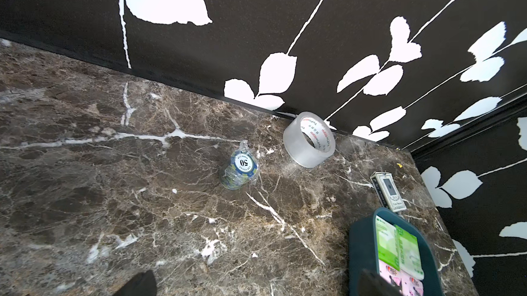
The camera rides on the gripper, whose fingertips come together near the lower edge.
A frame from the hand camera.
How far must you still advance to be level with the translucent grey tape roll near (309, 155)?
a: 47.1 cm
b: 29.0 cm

b

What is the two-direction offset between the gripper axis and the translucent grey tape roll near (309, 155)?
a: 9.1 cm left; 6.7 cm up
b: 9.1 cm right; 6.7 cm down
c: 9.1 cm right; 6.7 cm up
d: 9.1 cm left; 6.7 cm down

b

